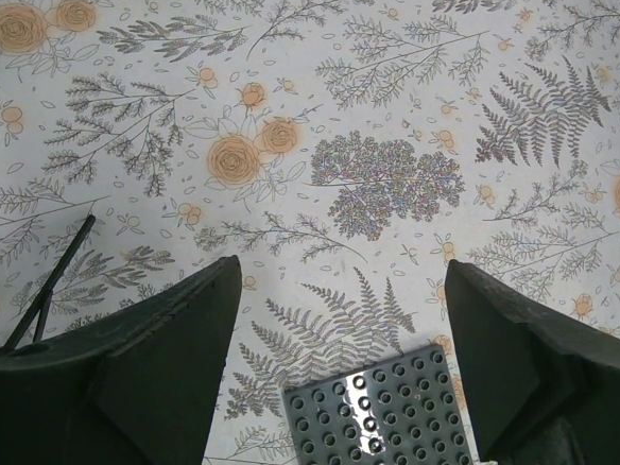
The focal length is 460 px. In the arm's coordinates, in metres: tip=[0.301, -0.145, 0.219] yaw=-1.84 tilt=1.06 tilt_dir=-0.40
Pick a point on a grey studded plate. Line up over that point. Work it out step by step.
Grey studded plate: at (374, 416)
Going straight down, the gripper lands at: (283, 284)
Error right in the picture ≈ 0.070 m
Error up in the picture ≈ -0.098 m
Picture right, in the arm's axes = (cos(yaw), sin(yaw)) = (cos(-1.84), sin(-1.84)) = (-0.266, -0.964)
Picture up, in the arm's axes = (-sin(yaw), cos(yaw)) = (0.964, -0.266)
Move = error right · picture right + error up · picture up = 0.070 · (-0.266, -0.964) + (-0.098) · (0.964, -0.266) = (-0.113, -0.041) m
Goal = tip + move = (0.301, -0.145) + (-0.113, -0.041) = (0.188, -0.186) m
Length of the move = √((-0.113)² + (-0.041)²) = 0.120 m
Lined up before the move (within 0.02 m)? 0.120 ≥ 0.02, so no
